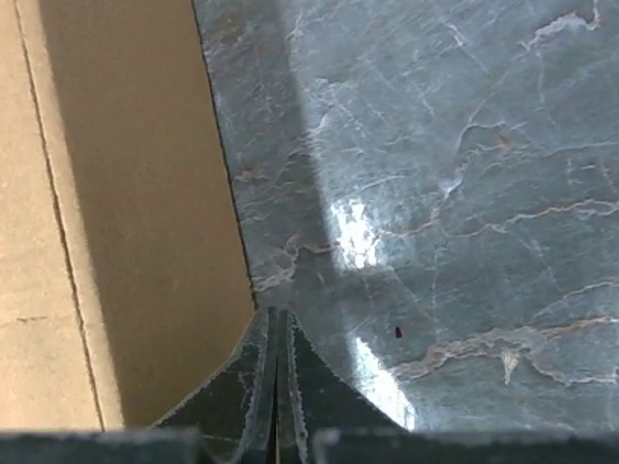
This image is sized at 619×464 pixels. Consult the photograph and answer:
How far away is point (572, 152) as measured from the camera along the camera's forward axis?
0.135 meters

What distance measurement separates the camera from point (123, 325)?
4.82 inches

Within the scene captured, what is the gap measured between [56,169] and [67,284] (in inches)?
0.93

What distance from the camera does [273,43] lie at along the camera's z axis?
16.5cm

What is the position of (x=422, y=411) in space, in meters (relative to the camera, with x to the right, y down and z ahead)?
(0.030, 0.048, 0.157)

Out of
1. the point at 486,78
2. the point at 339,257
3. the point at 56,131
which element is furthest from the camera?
the point at 339,257

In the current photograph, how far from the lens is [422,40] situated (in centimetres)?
14.7

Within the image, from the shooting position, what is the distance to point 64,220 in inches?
4.68

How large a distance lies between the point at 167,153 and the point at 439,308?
79 millimetres

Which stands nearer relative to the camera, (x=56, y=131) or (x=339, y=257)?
(x=56, y=131)

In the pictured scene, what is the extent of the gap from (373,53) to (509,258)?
0.061 meters

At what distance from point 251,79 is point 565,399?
0.117 metres

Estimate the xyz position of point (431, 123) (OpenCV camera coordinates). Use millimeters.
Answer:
(30, -27, 148)

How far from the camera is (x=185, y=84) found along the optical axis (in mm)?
158

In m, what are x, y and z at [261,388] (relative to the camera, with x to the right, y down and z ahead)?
(-0.008, 0.025, 0.093)

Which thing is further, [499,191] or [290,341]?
[499,191]

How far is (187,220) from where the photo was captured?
0.485 feet

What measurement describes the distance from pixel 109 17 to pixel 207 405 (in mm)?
95

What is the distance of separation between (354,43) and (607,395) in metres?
0.105

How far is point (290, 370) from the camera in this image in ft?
0.333

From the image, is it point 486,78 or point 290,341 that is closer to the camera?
point 290,341

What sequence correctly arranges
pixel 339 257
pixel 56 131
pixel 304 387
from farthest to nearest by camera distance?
pixel 339 257 → pixel 56 131 → pixel 304 387

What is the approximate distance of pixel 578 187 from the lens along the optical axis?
13.6cm
